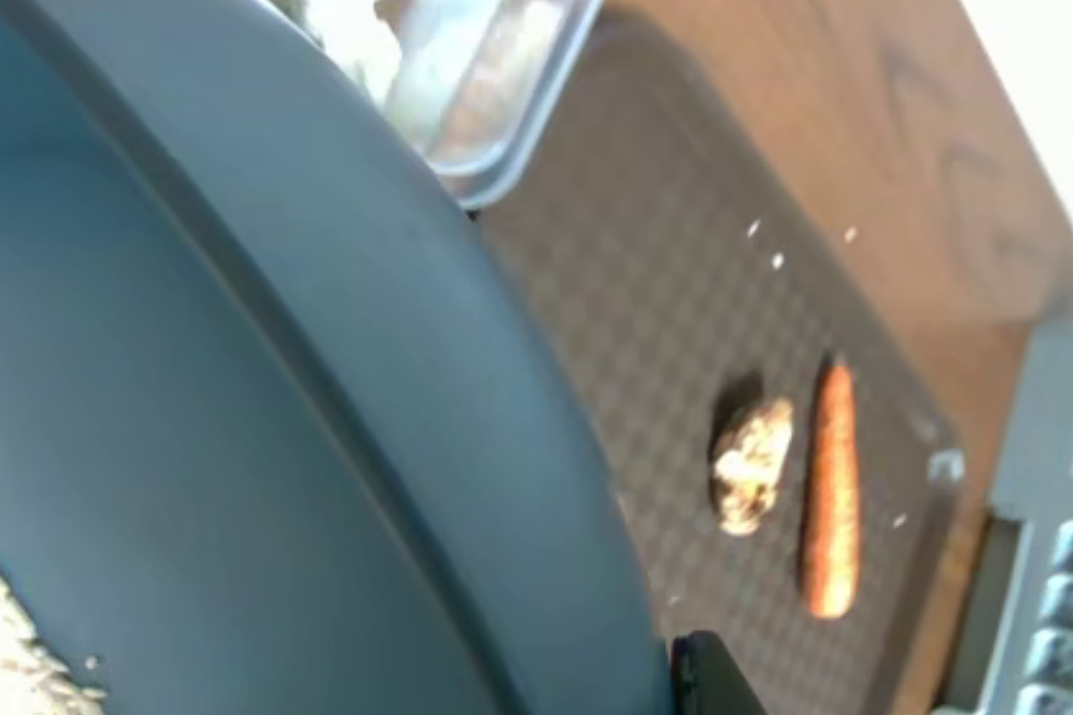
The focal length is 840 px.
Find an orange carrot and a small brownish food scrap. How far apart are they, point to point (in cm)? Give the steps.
Orange carrot: at (830, 567), depth ≈ 44.4 cm
Small brownish food scrap: at (751, 449), depth ≈ 37.8 cm
Offset in the image plane ≈ 8.5 cm
Depth offset = 44.4 − 37.8 = 6.6 cm
Straight-line distance = √(offset in the image plane² + depth offset²) = √(8.5² + 6.6²) = 10.8 cm
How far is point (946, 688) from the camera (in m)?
0.604
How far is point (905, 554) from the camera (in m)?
0.544
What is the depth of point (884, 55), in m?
0.479
